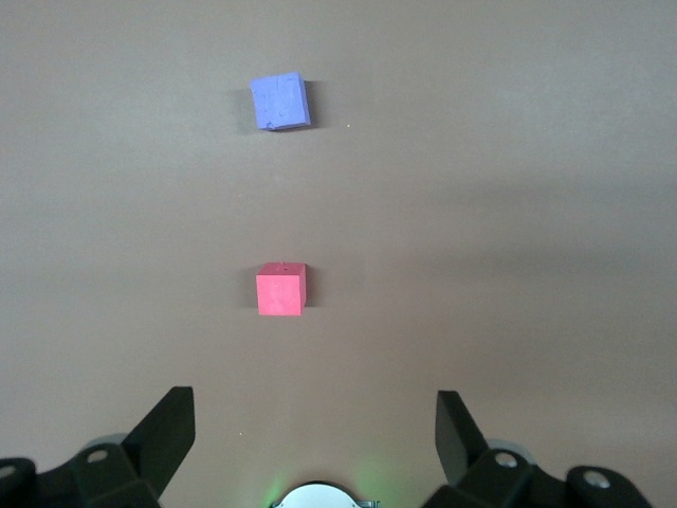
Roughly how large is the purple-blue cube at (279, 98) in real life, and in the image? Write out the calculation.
True size ~ 6.3 cm
Edges: (276, 75), (284, 129)
Size in the image = sqrt((284 - 276)**2 + (129 - 75)**2) = 55 px
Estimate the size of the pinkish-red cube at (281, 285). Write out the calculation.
True size ~ 7.6 cm
Edges: (281, 262), (281, 315)
Size in the image = 315 - 262 = 53 px
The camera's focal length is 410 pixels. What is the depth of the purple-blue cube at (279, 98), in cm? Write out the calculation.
Depth = focal length * true size / size in the image = 410 * 6.3 / 55 = 47.0 cm
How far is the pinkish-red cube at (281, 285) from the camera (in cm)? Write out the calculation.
Depth = focal length * true size / size in the image = 410 * 7.6 / 53 = 58.8 cm
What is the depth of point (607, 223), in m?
0.58
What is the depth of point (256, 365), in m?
0.66
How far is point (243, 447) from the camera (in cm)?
70.4
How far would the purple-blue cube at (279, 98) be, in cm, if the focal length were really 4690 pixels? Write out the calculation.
Depth = focal length * true size / size in the image = 4690 * 6.3 / 55 = 537.2 cm
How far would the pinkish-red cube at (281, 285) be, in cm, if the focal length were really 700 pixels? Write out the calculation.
Depth = focal length * true size / size in the image = 700 * 7.6 / 53 = 100.4 cm
